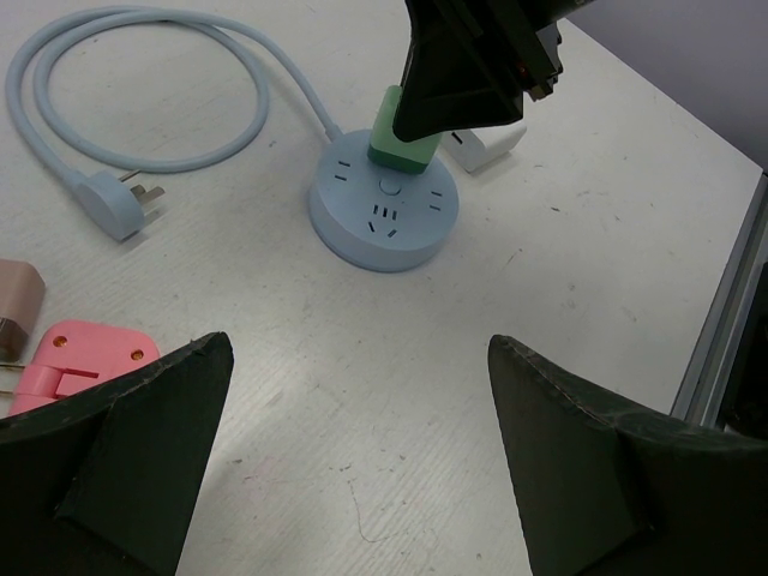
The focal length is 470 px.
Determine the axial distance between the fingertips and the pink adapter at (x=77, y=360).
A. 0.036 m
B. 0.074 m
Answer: A.
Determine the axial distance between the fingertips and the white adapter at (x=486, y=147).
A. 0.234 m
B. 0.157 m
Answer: A.
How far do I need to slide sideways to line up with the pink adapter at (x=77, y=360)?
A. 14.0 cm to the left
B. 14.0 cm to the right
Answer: A.
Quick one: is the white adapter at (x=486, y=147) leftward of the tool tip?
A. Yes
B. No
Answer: B.
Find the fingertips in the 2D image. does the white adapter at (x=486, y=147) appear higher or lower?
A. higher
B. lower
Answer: A.
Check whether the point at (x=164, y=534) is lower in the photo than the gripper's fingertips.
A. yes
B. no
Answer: A.
